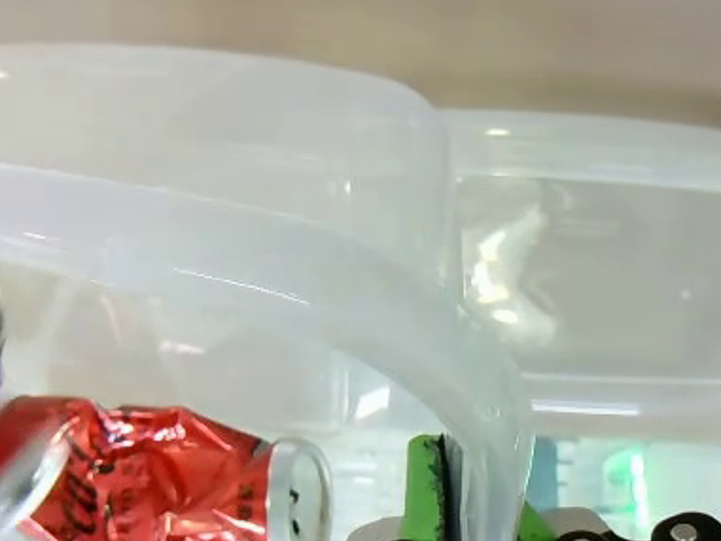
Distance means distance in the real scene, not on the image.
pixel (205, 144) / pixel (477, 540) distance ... 22.0 cm
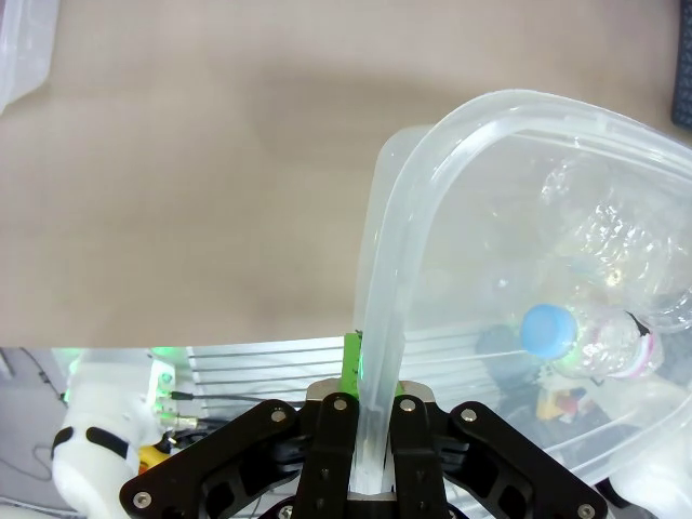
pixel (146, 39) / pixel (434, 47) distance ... 23.1 cm
